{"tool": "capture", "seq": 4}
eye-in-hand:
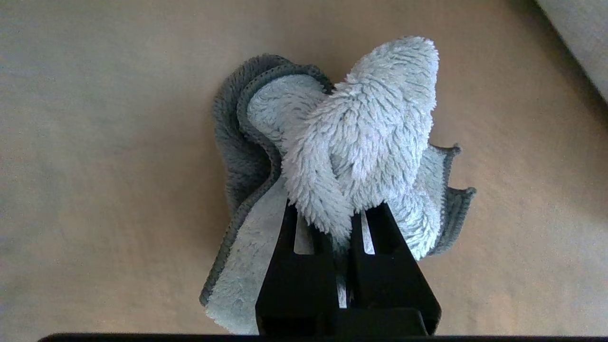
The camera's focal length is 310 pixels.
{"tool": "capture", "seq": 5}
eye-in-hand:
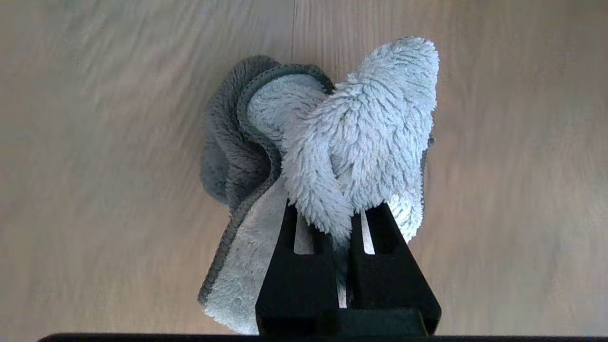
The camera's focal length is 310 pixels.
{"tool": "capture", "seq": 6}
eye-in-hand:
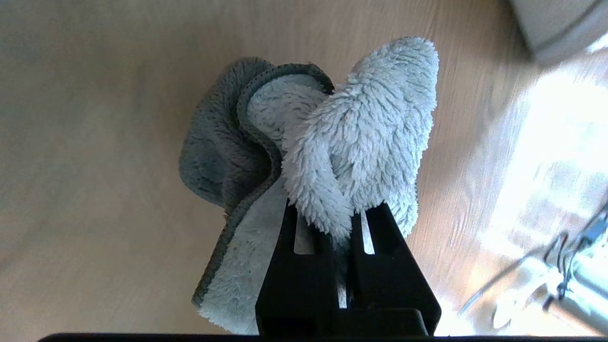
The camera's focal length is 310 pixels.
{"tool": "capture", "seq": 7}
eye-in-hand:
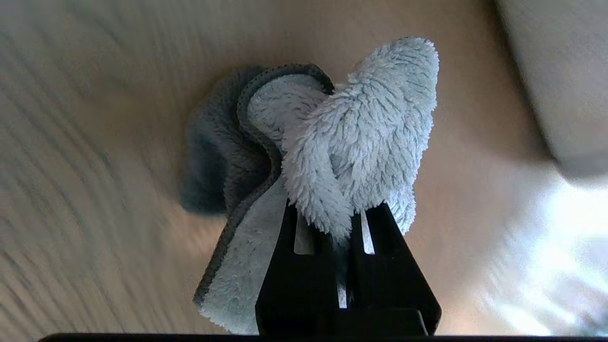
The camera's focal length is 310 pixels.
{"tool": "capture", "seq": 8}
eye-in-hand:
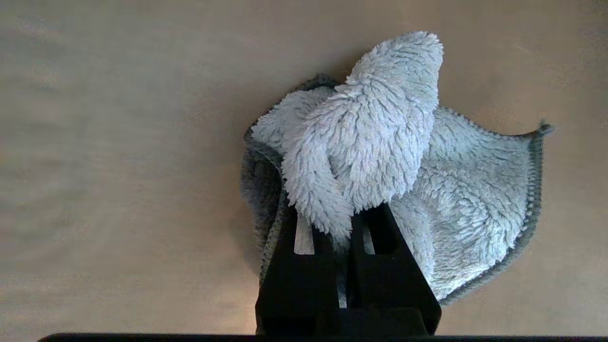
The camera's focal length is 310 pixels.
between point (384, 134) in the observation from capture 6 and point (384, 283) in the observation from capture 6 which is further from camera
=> point (384, 134) in the observation from capture 6
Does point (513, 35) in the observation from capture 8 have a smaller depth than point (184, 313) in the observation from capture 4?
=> No
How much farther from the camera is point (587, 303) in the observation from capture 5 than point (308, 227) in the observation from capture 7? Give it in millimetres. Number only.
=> 235
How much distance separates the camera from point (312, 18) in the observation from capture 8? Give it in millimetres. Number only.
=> 160
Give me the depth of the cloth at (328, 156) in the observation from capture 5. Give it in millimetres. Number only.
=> 96
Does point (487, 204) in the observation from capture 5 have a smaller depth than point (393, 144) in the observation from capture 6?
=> No
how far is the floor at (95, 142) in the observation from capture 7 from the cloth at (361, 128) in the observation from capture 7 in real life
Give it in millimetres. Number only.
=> 107
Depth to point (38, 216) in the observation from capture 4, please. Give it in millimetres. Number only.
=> 122
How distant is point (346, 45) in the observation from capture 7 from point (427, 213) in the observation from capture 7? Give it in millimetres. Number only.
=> 184
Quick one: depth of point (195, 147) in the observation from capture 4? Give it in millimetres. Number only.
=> 136
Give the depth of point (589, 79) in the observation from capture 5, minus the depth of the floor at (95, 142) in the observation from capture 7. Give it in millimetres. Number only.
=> 99
